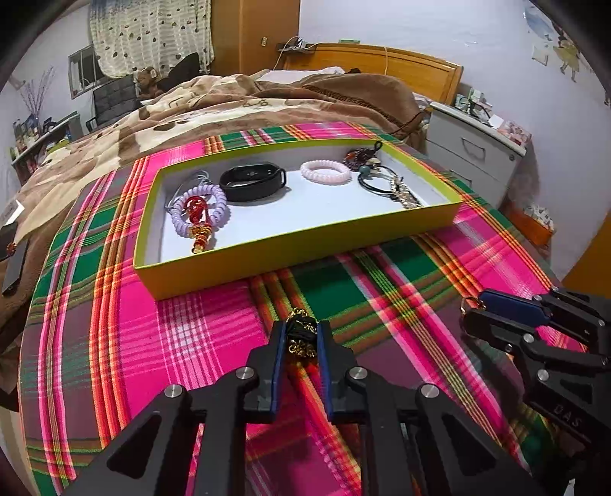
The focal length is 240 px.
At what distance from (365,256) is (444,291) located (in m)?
0.070

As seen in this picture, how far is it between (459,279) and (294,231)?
144 millimetres

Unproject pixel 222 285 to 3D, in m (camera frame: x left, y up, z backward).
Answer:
(0.054, -0.013, -0.151)

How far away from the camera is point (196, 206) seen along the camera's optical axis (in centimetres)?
17.6

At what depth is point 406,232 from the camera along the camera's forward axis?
188 mm

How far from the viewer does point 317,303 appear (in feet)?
0.482

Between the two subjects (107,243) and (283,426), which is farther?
(107,243)

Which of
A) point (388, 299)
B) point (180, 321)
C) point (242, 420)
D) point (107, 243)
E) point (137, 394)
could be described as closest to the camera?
point (242, 420)

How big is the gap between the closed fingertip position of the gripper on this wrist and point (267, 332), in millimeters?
21

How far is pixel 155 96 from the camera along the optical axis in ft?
4.573

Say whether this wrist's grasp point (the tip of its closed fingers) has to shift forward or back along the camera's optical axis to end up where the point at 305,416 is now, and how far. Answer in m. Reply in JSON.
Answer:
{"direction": "back", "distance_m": 0.029}

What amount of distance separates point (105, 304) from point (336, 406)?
0.174 m

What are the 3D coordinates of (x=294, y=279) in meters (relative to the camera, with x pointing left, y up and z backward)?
(0.006, -0.008, -0.158)

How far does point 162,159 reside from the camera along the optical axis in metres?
0.295

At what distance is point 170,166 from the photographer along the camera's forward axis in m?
0.205

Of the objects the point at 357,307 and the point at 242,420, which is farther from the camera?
the point at 357,307

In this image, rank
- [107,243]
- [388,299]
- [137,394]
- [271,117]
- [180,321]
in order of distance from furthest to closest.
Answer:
[271,117] > [107,243] > [388,299] > [180,321] > [137,394]

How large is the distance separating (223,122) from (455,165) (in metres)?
0.834

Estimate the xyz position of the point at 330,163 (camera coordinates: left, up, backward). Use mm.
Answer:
(-33, 125, -263)

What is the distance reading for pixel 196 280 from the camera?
138 millimetres

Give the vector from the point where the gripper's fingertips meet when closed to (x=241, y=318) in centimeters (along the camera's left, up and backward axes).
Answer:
(3.7, 0.4, -0.6)

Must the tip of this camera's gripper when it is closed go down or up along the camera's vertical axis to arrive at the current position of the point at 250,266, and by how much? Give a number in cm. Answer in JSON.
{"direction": "up", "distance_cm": 3.5}

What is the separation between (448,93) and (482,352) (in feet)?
4.244

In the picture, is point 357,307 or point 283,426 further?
point 357,307

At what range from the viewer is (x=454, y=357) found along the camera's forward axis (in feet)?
0.400

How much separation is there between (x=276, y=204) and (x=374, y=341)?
0.144 m

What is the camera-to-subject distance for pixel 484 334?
109 millimetres
